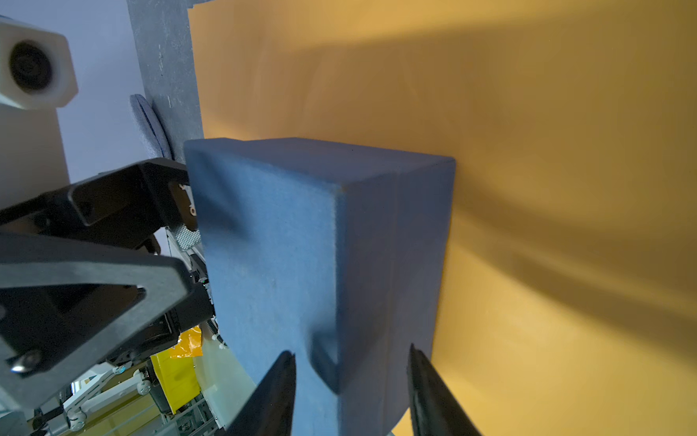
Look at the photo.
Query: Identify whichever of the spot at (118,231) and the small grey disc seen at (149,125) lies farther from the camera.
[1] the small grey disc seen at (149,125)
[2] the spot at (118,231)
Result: 1
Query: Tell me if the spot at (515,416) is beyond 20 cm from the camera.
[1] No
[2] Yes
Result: 1
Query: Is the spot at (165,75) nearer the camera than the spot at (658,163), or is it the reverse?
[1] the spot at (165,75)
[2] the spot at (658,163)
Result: 2
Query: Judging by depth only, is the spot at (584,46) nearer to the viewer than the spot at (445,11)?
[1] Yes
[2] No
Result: 1
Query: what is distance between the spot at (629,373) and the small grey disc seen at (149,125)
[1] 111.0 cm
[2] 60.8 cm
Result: 2
